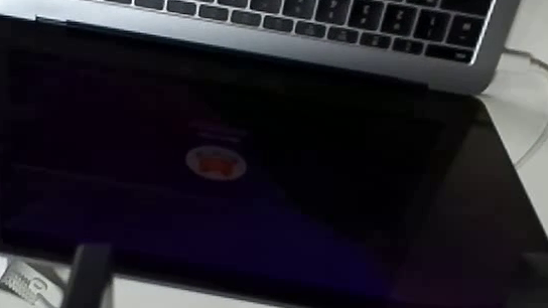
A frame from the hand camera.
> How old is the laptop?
Can't tell from the photo.
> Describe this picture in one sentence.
An open laptop is seen upside down on a white surface, with a dark screen showing a small round orange and white picture, and part of its keyboard at the top.
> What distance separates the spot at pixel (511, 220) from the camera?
I'd say 35.3 cm.
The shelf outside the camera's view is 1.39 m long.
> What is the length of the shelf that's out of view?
1.39 m
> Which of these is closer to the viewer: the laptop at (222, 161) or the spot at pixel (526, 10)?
The laptop at (222, 161), by the look of it.
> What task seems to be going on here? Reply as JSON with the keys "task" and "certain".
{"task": "possibly handling a laptop, such as opening or closing it", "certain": false}
